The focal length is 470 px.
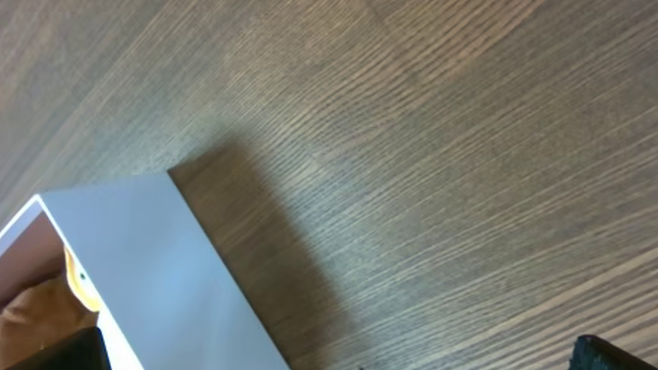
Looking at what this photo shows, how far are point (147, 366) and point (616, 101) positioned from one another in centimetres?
25.2

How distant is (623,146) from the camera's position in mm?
209

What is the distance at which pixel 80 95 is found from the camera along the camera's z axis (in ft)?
1.143

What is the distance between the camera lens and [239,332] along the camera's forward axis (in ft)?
0.961

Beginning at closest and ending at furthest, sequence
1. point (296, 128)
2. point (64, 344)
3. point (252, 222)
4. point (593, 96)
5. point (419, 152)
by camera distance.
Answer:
1. point (64, 344)
2. point (593, 96)
3. point (419, 152)
4. point (296, 128)
5. point (252, 222)

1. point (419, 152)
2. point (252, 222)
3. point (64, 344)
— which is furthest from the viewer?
point (252, 222)

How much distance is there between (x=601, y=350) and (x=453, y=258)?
0.551ft

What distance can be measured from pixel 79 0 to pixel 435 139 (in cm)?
26.9

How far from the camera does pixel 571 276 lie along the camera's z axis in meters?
0.228

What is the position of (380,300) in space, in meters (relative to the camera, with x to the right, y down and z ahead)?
(0.030, 0.067, 0.273)

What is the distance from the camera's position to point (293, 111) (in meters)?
0.278

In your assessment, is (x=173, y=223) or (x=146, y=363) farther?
(x=173, y=223)

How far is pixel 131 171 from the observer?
0.339 meters

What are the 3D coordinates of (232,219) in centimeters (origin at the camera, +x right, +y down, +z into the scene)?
(-6.2, 2.2, 30.8)

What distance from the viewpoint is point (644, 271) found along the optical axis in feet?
0.702

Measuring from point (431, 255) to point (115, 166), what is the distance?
23.3cm

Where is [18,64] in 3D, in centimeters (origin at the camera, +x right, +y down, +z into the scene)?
(-24.1, -9.3, 37.2)

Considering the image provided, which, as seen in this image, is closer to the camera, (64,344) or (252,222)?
(64,344)

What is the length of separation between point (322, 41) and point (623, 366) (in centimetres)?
22.2

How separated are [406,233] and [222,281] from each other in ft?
0.413

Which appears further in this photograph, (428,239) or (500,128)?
(428,239)

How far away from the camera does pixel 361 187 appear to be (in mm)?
267

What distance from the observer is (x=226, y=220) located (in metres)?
0.310
